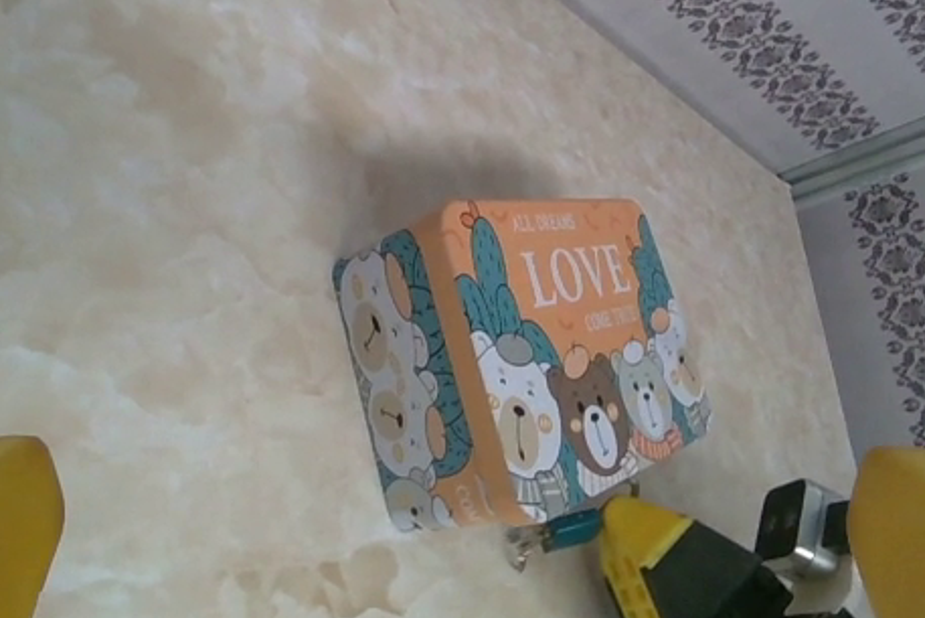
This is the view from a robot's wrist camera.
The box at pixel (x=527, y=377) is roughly 12.8cm across.
